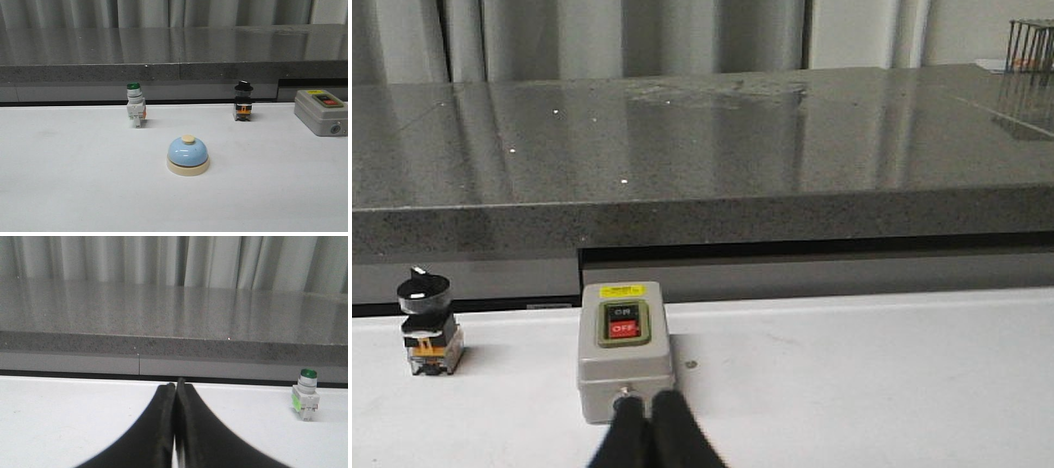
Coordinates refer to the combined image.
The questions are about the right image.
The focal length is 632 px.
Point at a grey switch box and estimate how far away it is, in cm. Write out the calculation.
Location: (625, 363)
Endpoints: (577, 356), (669, 346)
Size in the image = √((669 - 577)² + (356 - 346)²) = 93 px
Real size ≈ 5.6 cm
Distance from the camera = focal length × real size / size in the image = 632 × 5.6 / 93 = 38.1 cm
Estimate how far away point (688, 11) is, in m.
1.068
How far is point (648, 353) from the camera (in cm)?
38.0
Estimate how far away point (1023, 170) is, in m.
0.529
